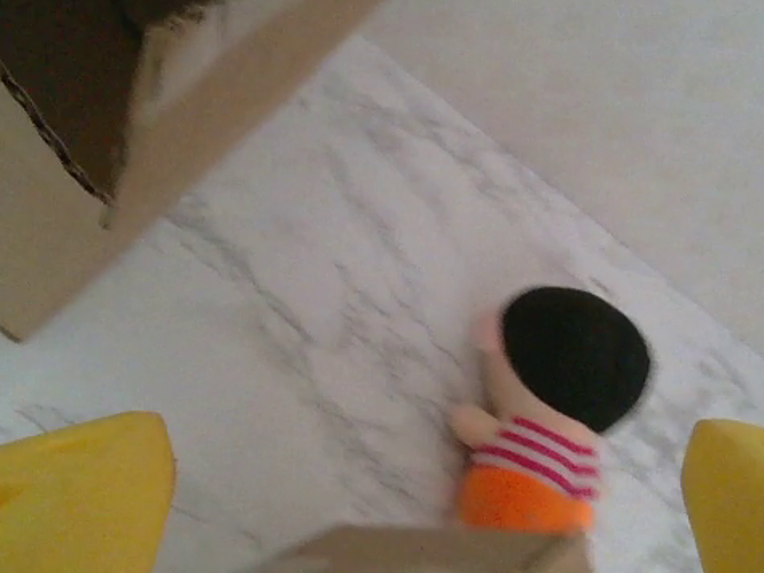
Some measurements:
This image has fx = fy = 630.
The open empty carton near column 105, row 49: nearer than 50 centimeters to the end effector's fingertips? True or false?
true

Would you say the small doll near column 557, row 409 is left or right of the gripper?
right

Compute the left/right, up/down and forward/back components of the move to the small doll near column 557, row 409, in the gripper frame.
right: 7.6 centimeters, down: 19.6 centimeters, forward: 21.6 centimeters

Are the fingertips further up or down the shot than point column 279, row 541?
up

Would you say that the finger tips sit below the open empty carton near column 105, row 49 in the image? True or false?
true

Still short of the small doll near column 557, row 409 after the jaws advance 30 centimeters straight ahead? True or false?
false

